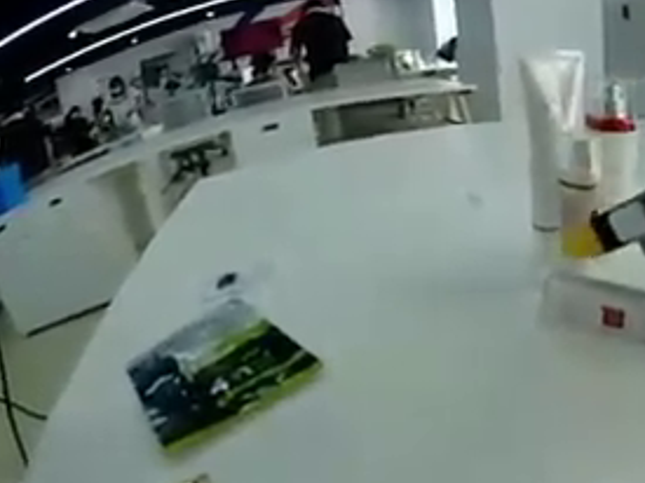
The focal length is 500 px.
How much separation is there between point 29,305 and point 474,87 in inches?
110.75

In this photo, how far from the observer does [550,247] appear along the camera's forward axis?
38.7 centimetres

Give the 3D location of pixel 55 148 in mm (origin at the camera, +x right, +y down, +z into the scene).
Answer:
(-2958, -1238, 4921)

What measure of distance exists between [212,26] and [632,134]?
5.72 m

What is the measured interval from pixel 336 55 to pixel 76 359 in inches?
117.05

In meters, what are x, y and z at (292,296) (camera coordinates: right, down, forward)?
(-0.027, 0.048, 0.441)

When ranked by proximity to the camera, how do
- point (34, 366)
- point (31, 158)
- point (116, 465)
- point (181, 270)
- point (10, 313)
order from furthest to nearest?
point (31, 158) → point (10, 313) → point (34, 366) → point (181, 270) → point (116, 465)

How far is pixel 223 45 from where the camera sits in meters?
4.76

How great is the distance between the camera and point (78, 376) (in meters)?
0.42

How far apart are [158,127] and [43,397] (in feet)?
9.87

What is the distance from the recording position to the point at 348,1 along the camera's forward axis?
17.896 ft

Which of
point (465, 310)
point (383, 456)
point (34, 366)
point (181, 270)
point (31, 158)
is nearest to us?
point (383, 456)

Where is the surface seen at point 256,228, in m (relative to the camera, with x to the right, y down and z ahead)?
(-0.087, -0.020, 0.664)

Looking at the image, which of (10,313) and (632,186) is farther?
(10,313)

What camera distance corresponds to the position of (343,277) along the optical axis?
1.490 ft

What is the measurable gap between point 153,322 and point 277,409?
0.739ft

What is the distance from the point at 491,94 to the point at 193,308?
2571 millimetres

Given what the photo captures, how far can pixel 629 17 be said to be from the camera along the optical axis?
274.0cm

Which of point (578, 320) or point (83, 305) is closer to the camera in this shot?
point (578, 320)

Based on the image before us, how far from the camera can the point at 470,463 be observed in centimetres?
22.0

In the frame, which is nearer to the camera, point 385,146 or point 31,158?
point 385,146

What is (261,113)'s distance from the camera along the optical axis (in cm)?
259.1

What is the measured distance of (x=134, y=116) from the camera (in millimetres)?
5105
